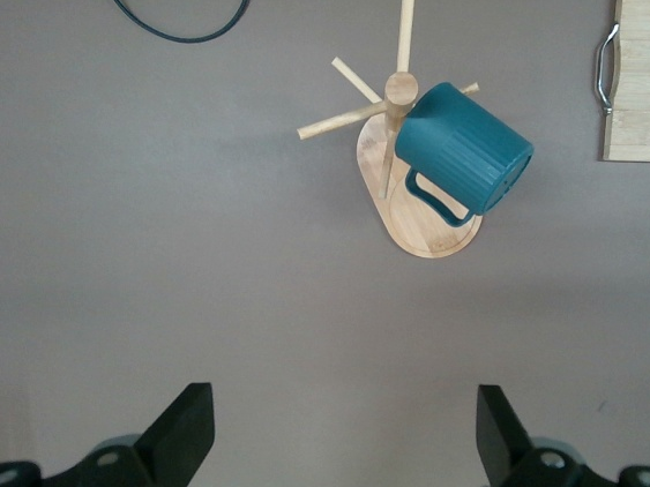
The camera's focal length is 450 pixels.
Q: In the gripper's frame of reference, is the mug up or down from the jaws' axis, and how much, in m?
A: 0.125 m up
Q: Robot, how far forward along the gripper's axis is the mug from your fingertips, in m?
A: 0.205 m
Q: The mug sits on which side of the fingers, left or right?
A: right
